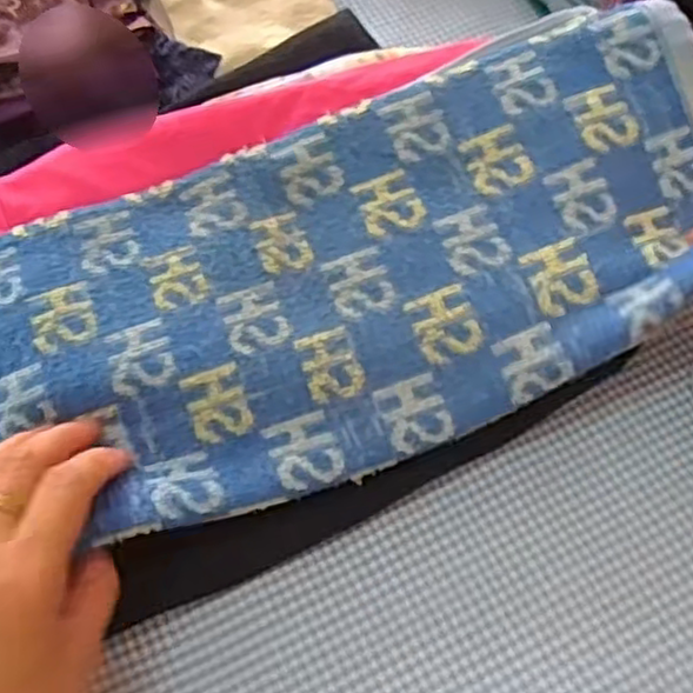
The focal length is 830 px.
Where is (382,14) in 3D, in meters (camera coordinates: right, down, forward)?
(0.026, -0.233, 0.568)

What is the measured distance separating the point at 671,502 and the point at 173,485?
236mm

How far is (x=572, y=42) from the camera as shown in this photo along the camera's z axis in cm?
41.2

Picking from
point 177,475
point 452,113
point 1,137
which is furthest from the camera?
point 1,137

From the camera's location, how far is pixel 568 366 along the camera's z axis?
0.372m

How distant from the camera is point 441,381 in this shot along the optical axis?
1.241ft

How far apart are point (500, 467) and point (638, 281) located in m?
0.111

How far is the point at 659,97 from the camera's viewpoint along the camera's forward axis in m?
0.412

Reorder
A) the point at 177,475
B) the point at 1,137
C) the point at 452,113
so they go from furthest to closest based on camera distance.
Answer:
the point at 1,137
the point at 452,113
the point at 177,475

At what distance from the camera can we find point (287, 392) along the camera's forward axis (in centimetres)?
37.5

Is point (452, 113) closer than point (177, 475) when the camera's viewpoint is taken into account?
No

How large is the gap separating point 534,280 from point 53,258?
0.752 ft

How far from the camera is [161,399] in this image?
37.1cm

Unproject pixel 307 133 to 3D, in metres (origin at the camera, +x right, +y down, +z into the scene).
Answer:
(-0.020, -0.107, 0.410)

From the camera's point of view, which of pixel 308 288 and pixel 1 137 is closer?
pixel 308 288

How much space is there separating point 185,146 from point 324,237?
92mm

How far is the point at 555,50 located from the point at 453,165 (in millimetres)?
80

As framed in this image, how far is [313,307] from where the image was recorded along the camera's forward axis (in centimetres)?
38.5

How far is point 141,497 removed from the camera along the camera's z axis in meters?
0.355

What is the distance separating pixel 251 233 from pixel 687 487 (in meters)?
0.244

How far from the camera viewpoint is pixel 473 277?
387mm

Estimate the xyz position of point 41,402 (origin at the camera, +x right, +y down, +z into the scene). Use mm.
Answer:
(-138, 25, 372)
